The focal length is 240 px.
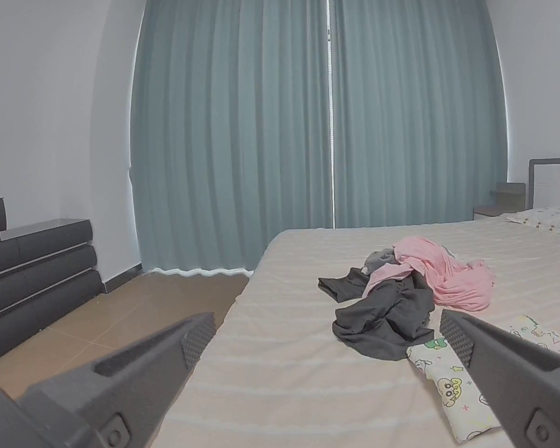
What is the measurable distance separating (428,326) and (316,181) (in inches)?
56.07

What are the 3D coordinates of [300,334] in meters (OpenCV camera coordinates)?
(0.042, 0.258, 0.543)

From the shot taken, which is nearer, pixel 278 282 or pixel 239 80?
pixel 278 282

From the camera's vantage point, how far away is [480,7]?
123.1cm

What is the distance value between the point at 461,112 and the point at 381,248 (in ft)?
4.913

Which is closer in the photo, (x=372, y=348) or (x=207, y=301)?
(x=372, y=348)

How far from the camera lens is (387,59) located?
4.976 feet

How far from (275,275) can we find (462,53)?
7.652 ft

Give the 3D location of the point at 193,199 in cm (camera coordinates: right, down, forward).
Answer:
(-70.6, -19.1, 195.8)

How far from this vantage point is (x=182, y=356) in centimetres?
7.8

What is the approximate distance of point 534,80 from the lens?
101.7cm

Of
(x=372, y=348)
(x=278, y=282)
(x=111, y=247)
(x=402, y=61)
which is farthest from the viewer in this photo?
(x=111, y=247)

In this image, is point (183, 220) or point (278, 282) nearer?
point (278, 282)

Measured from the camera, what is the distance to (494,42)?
130.0 cm

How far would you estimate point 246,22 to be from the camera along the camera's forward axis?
159.7 centimetres

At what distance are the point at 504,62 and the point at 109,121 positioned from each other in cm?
342.8

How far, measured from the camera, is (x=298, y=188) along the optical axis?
5.930 ft

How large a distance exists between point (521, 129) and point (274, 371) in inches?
95.51

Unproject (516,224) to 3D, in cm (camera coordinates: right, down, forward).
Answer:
(147.9, 5.0, 108.5)

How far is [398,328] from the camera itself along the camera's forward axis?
18.05 inches

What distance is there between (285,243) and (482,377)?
4.200 ft

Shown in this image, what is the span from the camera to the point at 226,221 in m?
1.950

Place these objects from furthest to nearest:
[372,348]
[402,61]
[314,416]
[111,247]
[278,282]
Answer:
[111,247]
[402,61]
[278,282]
[372,348]
[314,416]
